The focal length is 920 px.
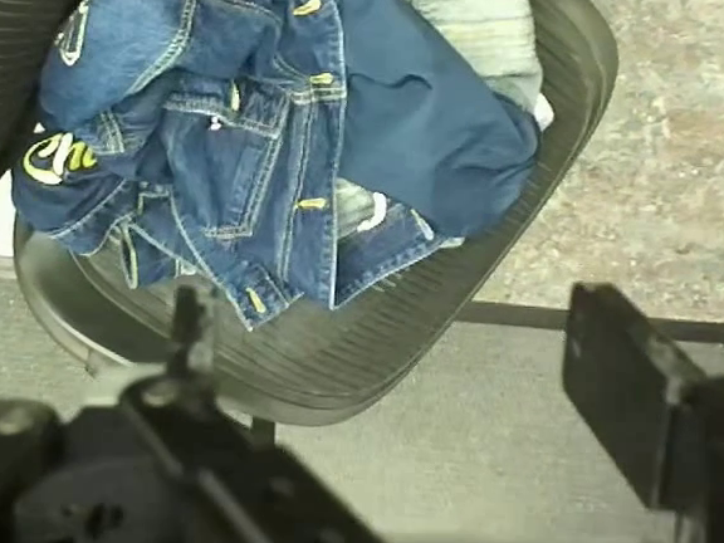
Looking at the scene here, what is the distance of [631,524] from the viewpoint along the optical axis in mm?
1635

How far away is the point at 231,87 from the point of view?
2.248ft

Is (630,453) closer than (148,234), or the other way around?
(630,453)

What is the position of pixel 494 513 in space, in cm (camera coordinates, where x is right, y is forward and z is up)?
(21.0, 159.7, -39.5)

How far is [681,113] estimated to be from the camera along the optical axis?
1.390 metres

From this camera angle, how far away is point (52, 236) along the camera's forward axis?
835 mm

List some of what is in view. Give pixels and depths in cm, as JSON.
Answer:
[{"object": "jacket", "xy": [275, 98], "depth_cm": 70.0}, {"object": "seat", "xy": [345, 363], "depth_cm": 92.9}]

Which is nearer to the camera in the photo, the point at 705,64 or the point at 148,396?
the point at 148,396

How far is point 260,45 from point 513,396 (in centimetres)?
99.1

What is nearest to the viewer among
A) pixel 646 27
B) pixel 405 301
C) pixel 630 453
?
pixel 630 453

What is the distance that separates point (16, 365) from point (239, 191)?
2.557 ft

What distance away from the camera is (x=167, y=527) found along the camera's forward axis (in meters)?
0.106

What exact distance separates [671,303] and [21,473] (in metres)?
1.486

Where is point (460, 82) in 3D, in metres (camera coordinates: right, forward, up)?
(0.072, 0.701, 0.142)

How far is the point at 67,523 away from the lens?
113mm

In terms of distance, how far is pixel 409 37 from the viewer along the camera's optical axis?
2.229 ft

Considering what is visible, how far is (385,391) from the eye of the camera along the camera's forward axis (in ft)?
3.138

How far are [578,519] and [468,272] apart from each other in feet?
2.732
